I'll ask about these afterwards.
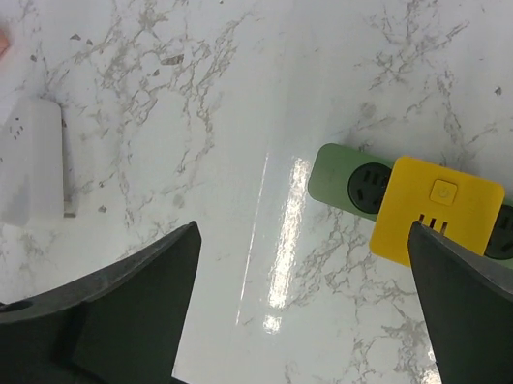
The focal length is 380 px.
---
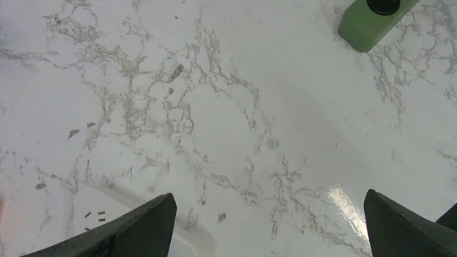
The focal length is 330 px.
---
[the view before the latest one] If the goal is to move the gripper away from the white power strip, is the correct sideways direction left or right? right
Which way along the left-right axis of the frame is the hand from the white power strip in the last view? right
